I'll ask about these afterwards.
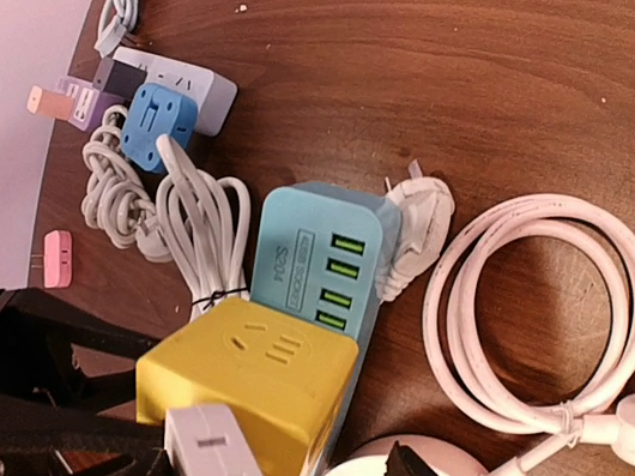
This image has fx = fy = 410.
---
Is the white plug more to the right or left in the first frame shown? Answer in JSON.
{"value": "right"}

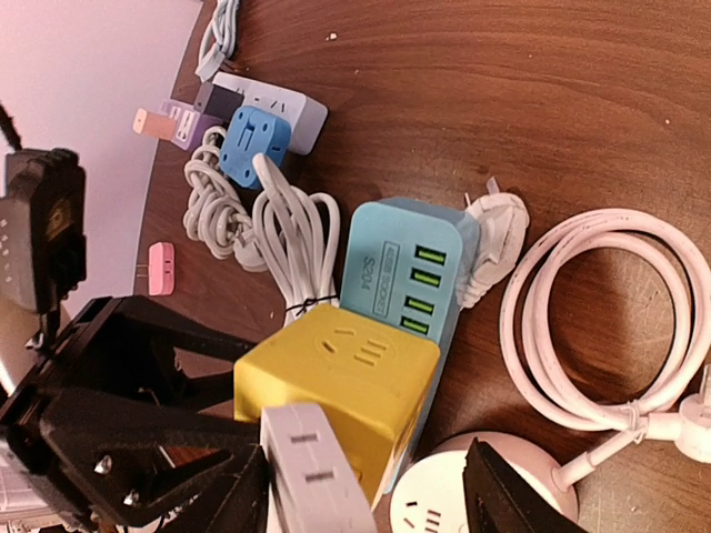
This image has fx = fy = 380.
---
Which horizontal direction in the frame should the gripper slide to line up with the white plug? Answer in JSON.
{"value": "right"}

